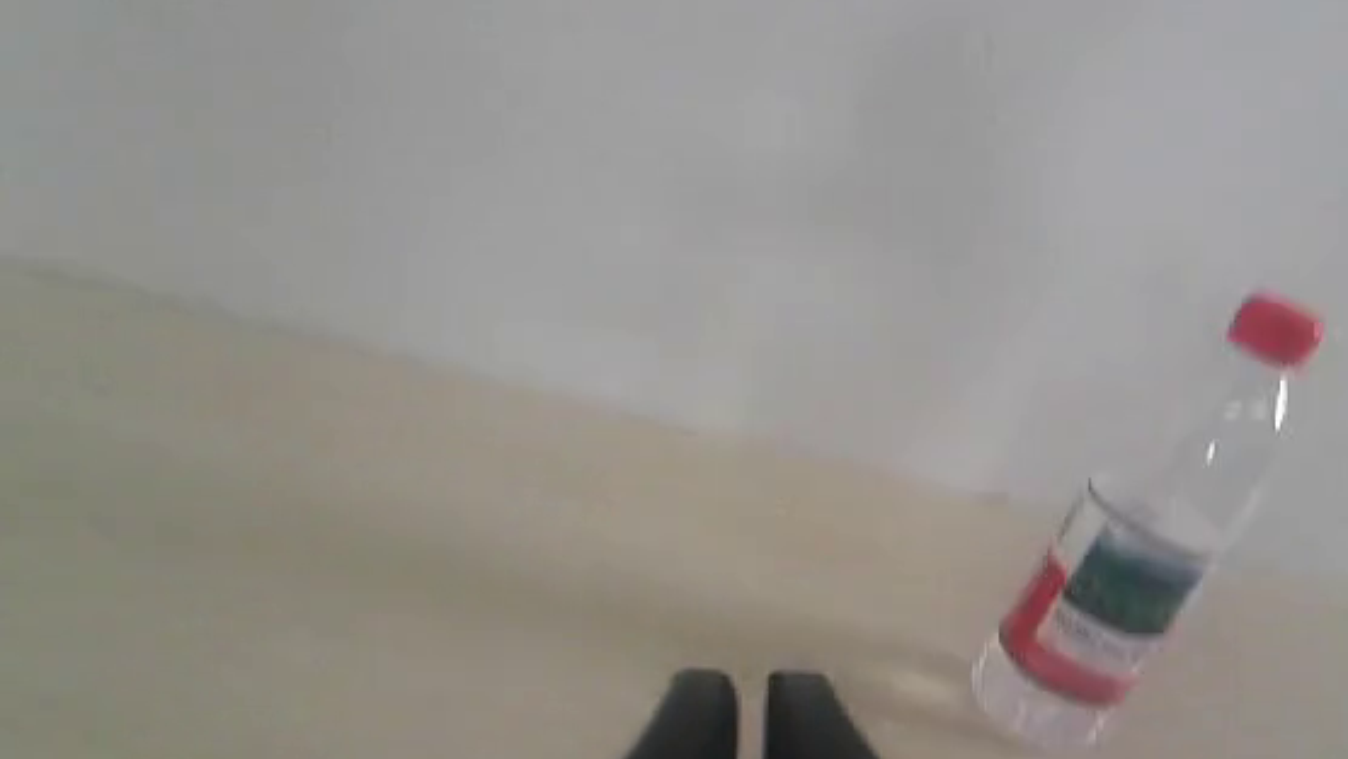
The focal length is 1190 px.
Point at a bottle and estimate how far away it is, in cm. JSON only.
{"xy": [1145, 534], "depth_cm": 49.0}
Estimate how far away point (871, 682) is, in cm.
54.2
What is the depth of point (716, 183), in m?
0.605
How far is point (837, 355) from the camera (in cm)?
67.2
